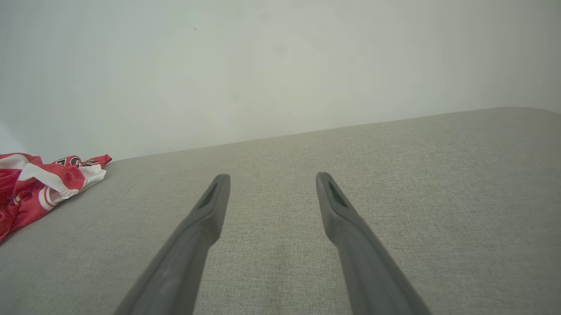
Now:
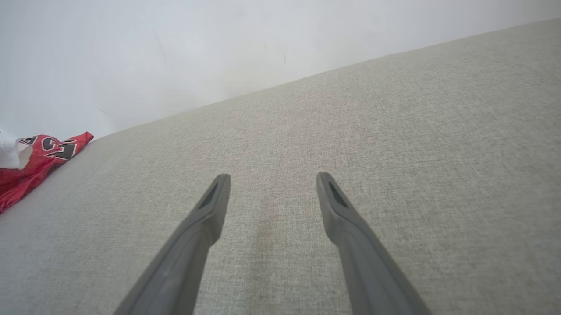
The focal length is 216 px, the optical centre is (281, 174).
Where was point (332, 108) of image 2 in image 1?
[327, 167]
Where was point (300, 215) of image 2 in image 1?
[300, 247]
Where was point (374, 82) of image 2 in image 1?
[359, 150]
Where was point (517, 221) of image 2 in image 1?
[437, 261]
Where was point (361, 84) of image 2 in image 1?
[349, 150]
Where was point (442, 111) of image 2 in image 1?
[403, 180]
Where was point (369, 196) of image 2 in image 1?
hidden
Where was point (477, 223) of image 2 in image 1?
[412, 260]
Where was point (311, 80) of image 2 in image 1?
[312, 140]
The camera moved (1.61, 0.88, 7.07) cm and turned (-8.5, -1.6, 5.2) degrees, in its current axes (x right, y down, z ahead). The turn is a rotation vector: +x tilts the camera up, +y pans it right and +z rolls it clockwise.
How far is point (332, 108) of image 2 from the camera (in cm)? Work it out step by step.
Match in image 1: (327, 167)
Lens distortion: small
Without the rotation = (327, 167) rotated by (8.5, 1.6, -5.2) degrees = (332, 130)
Parallax in y = 130 − 108 = 22 px
Pixels from centre = 130 − 174 = -44 px
Depth = (focal length × move down − pixels from centre × move ahead) ÷ parallax = (216 × 0.88 − (-44) × 7.07) ÷ 22 = (190.08 − (-311.08)) ÷ 22 = 501.16 ÷ 22 = 22.8 cm
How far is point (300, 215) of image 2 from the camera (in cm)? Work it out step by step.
Match in image 1: (300, 247)
Lens distortion: small
Without the rotation = (300, 247) rotated by (8.5, 1.6, -5.2) degrees = (310, 211)
Parallax in x = 310 − 300 = 10 px
Pixels from centre = 310 − 281 = 29 px
Depth = (focal length × move right − pixels from centre × move ahead) ÷ parallax = (216 × 1.61 − 29 × 7.07) ÷ 10 = (347.76 − 205.03) ÷ 10 = 142.73 ÷ 10 = 14.3 cm
